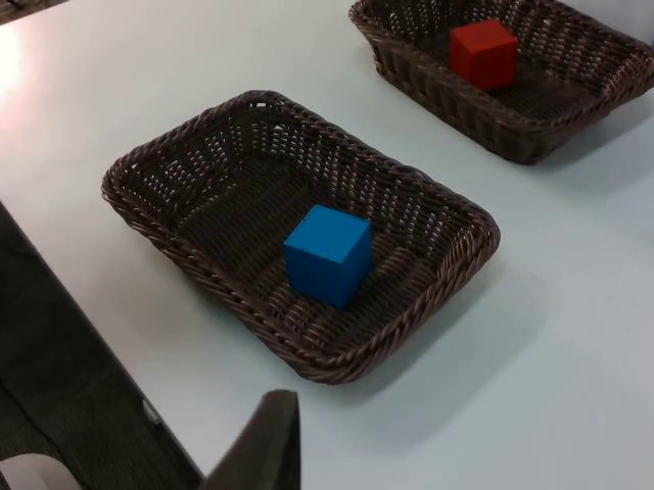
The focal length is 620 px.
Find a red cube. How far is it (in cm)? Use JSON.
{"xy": [482, 53], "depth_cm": 61.2}
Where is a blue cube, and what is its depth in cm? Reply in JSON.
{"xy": [327, 254], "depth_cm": 44.3}
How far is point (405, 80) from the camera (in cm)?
65.6
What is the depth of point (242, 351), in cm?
46.5
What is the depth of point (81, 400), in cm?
129.2
